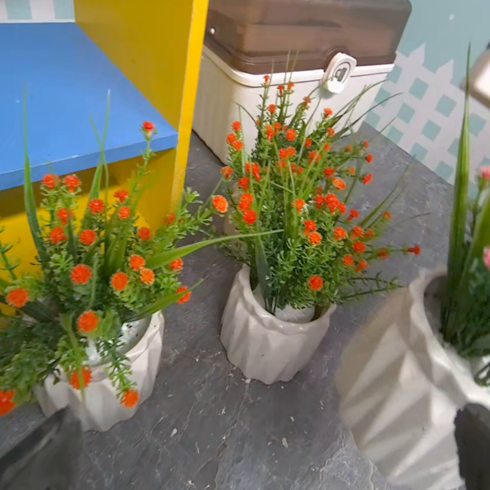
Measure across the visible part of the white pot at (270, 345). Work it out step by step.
Physical size ≈ 8.1 cm
Opposite edges: (224, 310), (313, 353)
Size in the image = √((313 - 224)² + (353 - 310)²) = 99 px
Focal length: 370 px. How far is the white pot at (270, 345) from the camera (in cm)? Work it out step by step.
Depth = focal length · physical size / size in the image = 370 · 8.1 / 99 = 30.3 cm
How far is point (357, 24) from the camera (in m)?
0.50
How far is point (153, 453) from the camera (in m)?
0.27
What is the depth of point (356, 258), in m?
0.24
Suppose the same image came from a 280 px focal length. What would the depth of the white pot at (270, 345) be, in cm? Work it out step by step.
Depth = focal length · physical size / size in the image = 280 · 8.1 / 99 = 22.9 cm
